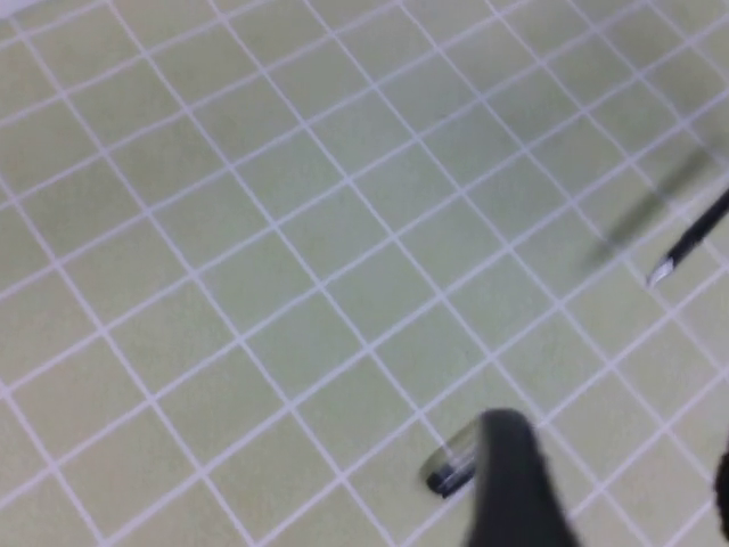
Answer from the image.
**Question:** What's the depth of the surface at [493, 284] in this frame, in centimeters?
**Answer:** 37.6cm

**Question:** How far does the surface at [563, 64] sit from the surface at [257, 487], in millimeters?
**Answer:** 307mm

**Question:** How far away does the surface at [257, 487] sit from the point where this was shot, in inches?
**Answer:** 12.9in

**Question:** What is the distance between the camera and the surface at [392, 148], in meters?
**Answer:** 0.394m

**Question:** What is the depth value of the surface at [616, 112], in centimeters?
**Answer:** 42.5cm

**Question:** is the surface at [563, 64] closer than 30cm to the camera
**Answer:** Nope

